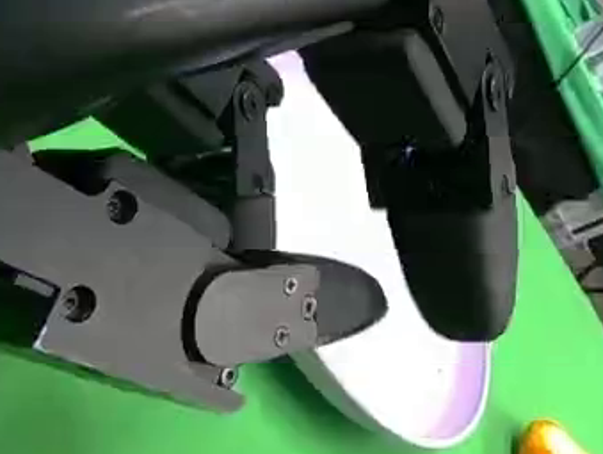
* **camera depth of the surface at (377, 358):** 31.6 centimeters
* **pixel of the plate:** (404, 390)
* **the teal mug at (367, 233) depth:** can't see any teal mug
